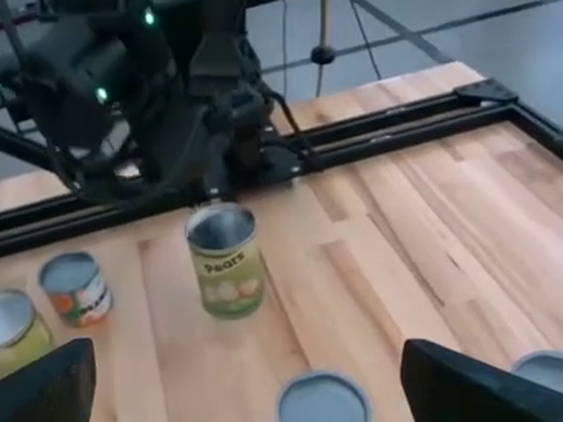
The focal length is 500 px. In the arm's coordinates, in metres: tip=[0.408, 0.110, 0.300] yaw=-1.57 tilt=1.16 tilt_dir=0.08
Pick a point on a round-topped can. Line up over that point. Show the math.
Round-topped can: at (74, 284)
Where the gripper would land: below the picture
Gap right in the picture ≈ -0.198 m
Gap up in the picture ≈ 0.295 m
Picture right, in the arm's axes = (cos(yaw), sin(yaw)) = (cos(-1.57), sin(-1.57)) = (0.001, -1.000)
Picture up, in the arm's axes = (-sin(yaw), cos(yaw)) = (1.000, 0.001)
Move = gap right × picture right + gap up × picture up = -0.198 × (0.001, -1.000) + 0.295 × (1.000, 0.001) = (0.295, 0.198) m
Target = tip + move = (0.408, 0.110) + (0.295, 0.198) = (0.703, 0.308) m
Length of the move = √(0.295² + 0.198²) = 0.355 m
Lined up before moving (within 0.02 m)? 0.355 ≥ 0.02, so no
